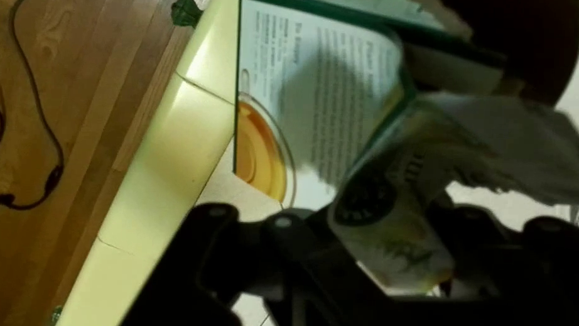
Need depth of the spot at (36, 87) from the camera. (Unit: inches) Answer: The depth is 47.9 in.
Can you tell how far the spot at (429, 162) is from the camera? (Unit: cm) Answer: About 12.2 cm from the camera.
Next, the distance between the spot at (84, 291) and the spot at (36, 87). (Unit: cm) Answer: Close to 100.4 cm.
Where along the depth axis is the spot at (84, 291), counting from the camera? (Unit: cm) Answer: That's 39.3 cm.
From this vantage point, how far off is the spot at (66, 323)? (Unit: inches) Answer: Roughly 16.2 in.
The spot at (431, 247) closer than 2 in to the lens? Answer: no
